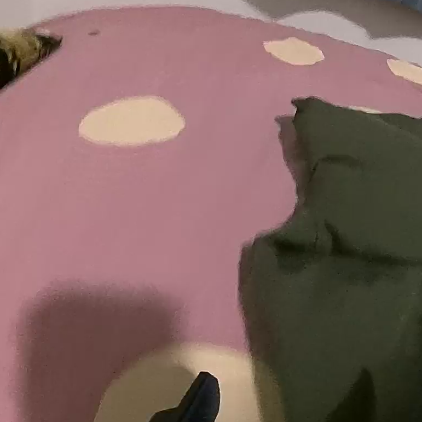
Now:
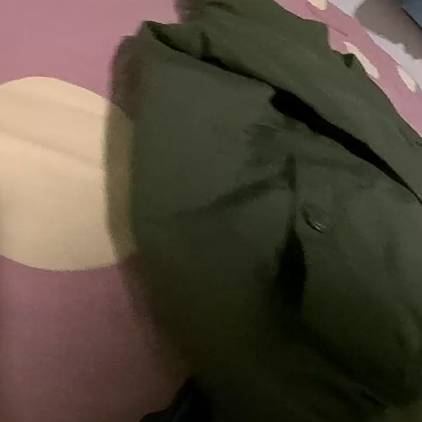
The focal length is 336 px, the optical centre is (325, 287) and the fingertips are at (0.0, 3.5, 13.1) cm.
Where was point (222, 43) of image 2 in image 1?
[352, 231]
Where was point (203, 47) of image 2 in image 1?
[332, 241]
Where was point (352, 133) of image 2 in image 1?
out of view
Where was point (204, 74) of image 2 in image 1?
[340, 274]
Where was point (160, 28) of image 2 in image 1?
[278, 234]
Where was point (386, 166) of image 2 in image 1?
out of view
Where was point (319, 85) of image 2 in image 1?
out of view
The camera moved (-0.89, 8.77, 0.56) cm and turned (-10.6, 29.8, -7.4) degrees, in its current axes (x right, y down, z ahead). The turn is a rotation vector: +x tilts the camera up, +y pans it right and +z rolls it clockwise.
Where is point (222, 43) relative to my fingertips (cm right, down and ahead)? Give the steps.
Same point in image 1: (352, 231)
Lens distortion: too large to triangulate
Estimated depth ≈ 16.8 cm
Right of the camera ≈ -6.7 cm
Down from the camera ≈ -15.9 cm
From the fingertips = (right, down, depth) - fingertips = (-6.7, -15.9, 16.8) - (0.0, 3.5, 13.1) = (-6.7, -19.4, 3.7) cm
Between the fingers? no
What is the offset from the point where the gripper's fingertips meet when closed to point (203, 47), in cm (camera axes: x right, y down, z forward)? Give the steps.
Same point in image 1: (332, 241)
Lens distortion: too large to triangulate
Estimated depth ≈ 16.1 cm
Right of the camera ≈ -7.7 cm
Down from the camera ≈ -15.2 cm
From the fingertips = (right, down, depth) - fingertips = (-7.7, -15.2, 16.1) - (0.0, 3.5, 13.1) = (-7.7, -18.7, 3.0) cm
Between the fingers? no
